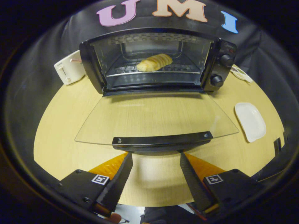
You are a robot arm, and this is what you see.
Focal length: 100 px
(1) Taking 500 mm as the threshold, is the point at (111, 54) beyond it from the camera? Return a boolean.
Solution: false
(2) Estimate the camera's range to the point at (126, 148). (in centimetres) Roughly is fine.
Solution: Roughly 13 cm.
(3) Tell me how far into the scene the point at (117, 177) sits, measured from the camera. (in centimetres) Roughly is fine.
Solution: I'd estimate 7 cm.
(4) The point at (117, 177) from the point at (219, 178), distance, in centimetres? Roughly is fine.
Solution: It's about 9 cm.
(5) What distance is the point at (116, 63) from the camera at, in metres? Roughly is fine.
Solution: That's 0.29 m.
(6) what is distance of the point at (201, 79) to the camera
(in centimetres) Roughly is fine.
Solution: 22 cm or so.
